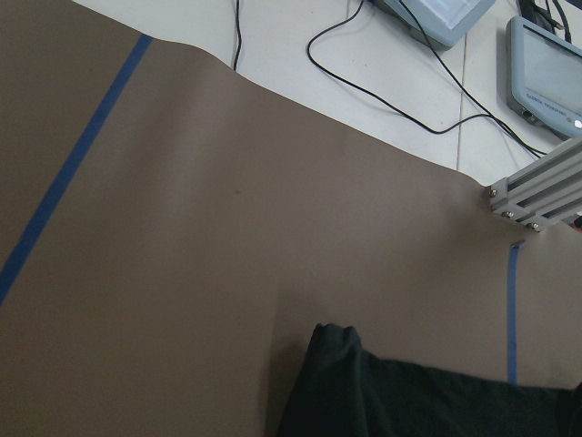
Along the viewing direction, how far away is the spot at [561, 197] (metres)? Roughly is fine. -> The spot at [561, 197] has a depth from the camera of 0.39m.
farther from camera: the spot at [271, 225] or the spot at [223, 405]? -> Comparing the spot at [271, 225] with the spot at [223, 405], the object at greater depth is the spot at [271, 225].
Estimate the camera's range to the spot at [383, 269]. Give it in metres. Roughly is fine. -> From the lens, the spot at [383, 269] is about 0.37m away.
Give me the direct distance from the spot at [383, 269] to the spot at [562, 208]. Give it in metres. Roughly is fine. -> The 3D distance between the spot at [383, 269] and the spot at [562, 208] comes to 0.19m.
How far back from the lens is the spot at [193, 353] (metres)? Roughly is fine. -> The distance between the lens and the spot at [193, 353] is 0.29m.
What's the z-distance of the spot at [562, 208] from the camera (metres)? Roughly is fine. -> The camera sees the spot at [562, 208] at a depth of 0.41m.
What distance separates the spot at [427, 423] from the camera (metres)? Roughly is fine. -> Seen from the camera, the spot at [427, 423] lies at a depth of 0.32m.
Distance, the spot at [223, 405] to the spot at [271, 225] (metres)? Roughly is fine. -> The spot at [271, 225] lies at a distance from the spot at [223, 405] of about 0.14m.
